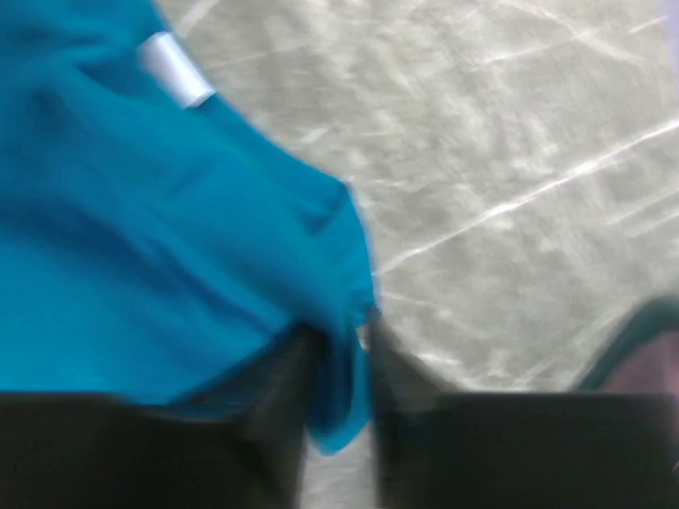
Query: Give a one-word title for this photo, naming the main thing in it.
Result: Cloth
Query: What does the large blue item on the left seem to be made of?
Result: It seems to be made of soft fabric.
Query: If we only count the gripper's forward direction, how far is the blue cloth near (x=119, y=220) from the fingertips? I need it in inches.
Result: 1.4 in
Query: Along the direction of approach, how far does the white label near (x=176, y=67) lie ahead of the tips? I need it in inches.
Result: 3.1 in
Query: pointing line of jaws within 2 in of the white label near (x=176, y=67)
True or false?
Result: false
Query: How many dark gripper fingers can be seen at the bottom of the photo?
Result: There are two dark gripper fingers.
